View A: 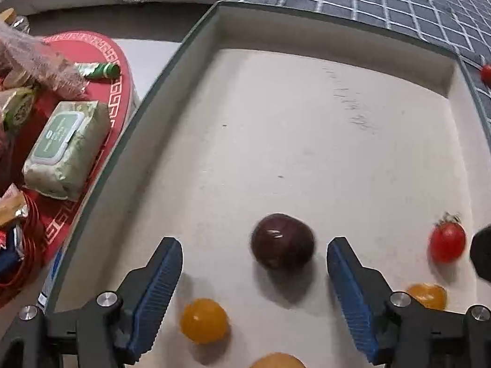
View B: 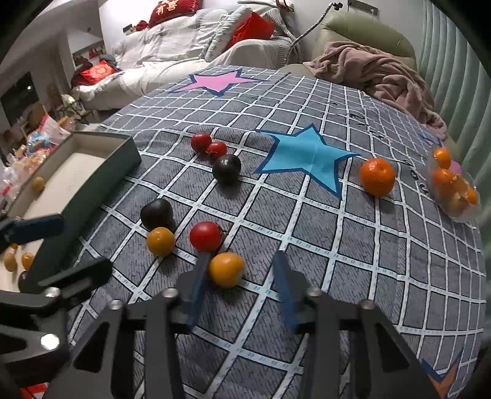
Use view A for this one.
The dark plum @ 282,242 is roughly 0.028 meters across.
